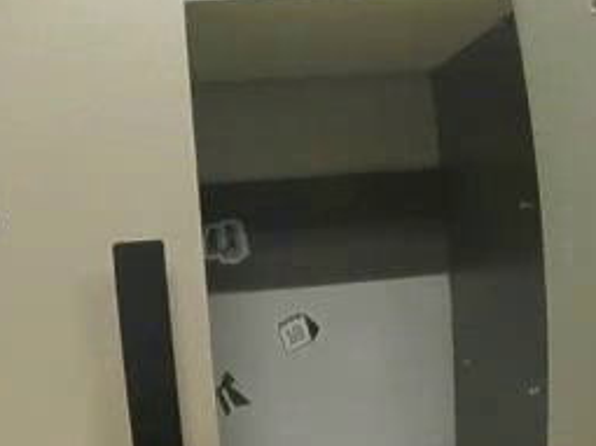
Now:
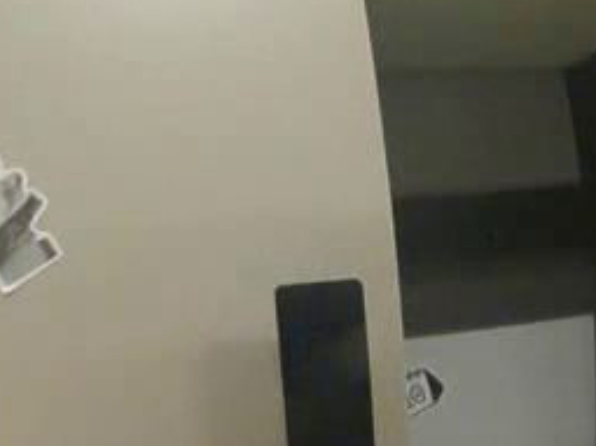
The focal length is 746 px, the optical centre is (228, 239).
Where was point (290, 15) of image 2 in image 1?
[143, 73]
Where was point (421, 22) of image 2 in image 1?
[290, 49]
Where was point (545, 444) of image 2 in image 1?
[404, 378]
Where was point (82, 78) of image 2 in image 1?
[11, 119]
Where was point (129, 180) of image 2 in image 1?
[39, 183]
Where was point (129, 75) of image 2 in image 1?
[40, 117]
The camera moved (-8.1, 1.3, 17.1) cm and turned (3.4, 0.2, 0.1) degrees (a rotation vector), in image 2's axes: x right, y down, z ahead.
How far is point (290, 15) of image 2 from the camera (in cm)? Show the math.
In image 1: (143, 73)
Lens distortion: too large to triangulate
Depth by eye: about 29.5 cm
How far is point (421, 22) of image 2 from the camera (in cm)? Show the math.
In image 1: (290, 49)
Lens distortion: too large to triangulate
Depth by eye: about 45.9 cm
